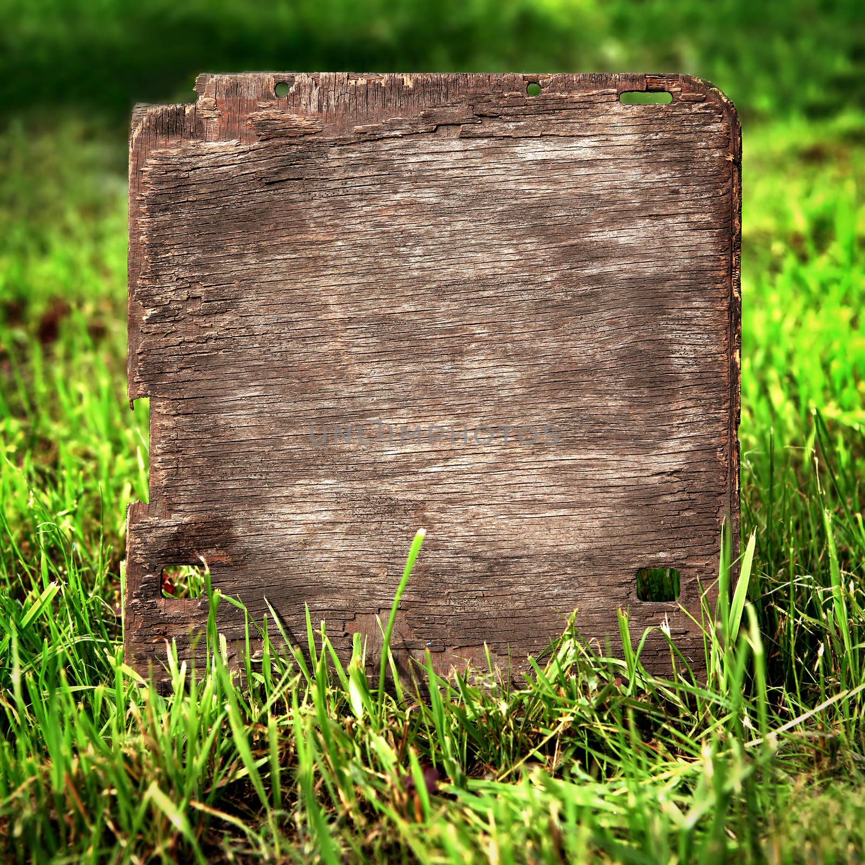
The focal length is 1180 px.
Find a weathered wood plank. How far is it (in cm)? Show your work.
Pixel: (441, 341)
Opposite edges: (130, 385), (735, 324)
Size in the image = sqrt((735 - 130)^2 + (385 - 324)^2) = 608 px
Physical size ≈ 39.5 cm
Distance from the camera = focal length * physical size / size in the image = 1180 * 39.5 / 608 = 76.7 cm
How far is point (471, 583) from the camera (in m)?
0.776
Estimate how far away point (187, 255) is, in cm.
76.2
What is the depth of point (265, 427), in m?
0.772
